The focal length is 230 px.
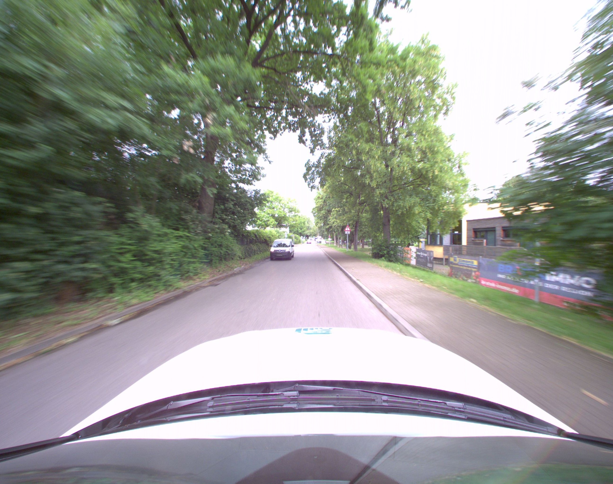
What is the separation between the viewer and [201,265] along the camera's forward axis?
30.5 ft

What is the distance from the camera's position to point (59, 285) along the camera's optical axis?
4.48 meters

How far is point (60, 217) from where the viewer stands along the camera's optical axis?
404 centimetres

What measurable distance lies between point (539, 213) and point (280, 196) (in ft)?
174

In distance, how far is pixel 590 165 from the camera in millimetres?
3521

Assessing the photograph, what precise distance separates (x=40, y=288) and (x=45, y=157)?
2.08m

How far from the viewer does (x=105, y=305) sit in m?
5.01

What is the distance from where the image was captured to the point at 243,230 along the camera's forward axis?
14.3 metres

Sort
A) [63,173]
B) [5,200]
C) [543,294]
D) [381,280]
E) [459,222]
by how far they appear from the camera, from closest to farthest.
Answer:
[5,200], [63,173], [381,280], [543,294], [459,222]

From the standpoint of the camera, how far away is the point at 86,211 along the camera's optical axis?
4.57 m

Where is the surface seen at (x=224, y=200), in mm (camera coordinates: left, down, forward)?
(4838, -2213, 12881)

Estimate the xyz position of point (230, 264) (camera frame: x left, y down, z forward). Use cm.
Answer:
(429, 126, 1224)

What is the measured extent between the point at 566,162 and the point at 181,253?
936 cm

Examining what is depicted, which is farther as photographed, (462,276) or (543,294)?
(462,276)

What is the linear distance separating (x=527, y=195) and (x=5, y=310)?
28.9 ft

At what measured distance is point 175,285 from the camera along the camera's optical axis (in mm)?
7365

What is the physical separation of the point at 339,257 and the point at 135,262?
50.0 feet

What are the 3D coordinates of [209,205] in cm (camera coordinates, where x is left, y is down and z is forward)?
(537, -184, 1220)

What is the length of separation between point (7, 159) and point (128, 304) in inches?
130

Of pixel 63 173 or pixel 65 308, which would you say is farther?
pixel 65 308

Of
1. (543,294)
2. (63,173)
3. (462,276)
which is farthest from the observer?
(462,276)

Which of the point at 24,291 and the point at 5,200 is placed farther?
the point at 24,291

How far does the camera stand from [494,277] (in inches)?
552
